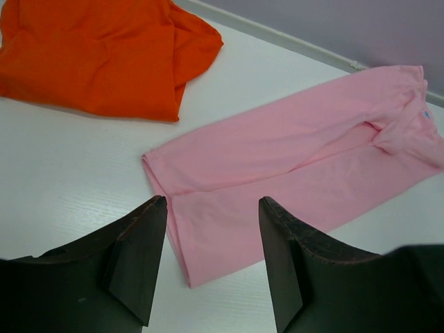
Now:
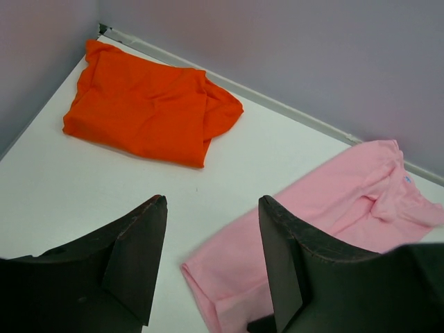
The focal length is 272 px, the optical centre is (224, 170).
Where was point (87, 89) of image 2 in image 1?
[15, 31]
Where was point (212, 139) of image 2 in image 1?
[187, 83]
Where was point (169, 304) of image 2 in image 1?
hidden
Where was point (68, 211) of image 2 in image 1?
[19, 191]
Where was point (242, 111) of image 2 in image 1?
[222, 43]
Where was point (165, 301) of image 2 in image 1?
hidden
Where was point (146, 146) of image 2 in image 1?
[103, 102]
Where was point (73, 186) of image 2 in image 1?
[20, 161]
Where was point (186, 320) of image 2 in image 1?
[174, 295]
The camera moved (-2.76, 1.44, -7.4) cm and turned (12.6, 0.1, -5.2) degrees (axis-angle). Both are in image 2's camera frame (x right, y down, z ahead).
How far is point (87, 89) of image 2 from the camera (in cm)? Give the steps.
Match in image 1: (15, 31)
Lens distortion: small
Without the rotation = (15, 31) rotated by (-12.6, -0.1, 5.2) degrees = (42, 83)
Parallax in x = 42 - 87 = -45 px
Pixels from centre = 42 - 224 = -182 px
Depth = (focal length * move right - pixels from centre * move ahead) / parallax = (272 * (-2.76) - (-182) * (-7.4)) / (-45) = (-750.72 - 1346.8) / (-45) = -2097.52 / (-45) = 46.6 cm
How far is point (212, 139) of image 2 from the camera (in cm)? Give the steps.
Match in image 1: (187, 83)
Lens distortion: small
Without the rotation = (187, 83) rotated by (-12.6, -0.1, 5.2) degrees = (193, 143)
Parallax in x = 193 - 212 = -19 px
Pixels from centre = 193 - 224 = -31 px
Depth = (focal length * move right - pixels from centre * move ahead) / parallax = (272 * (-2.76) - (-31) * (-7.4)) / (-19) = (-750.72 - 229.4) / (-19) = -980.12 / (-19) = 51.6 cm
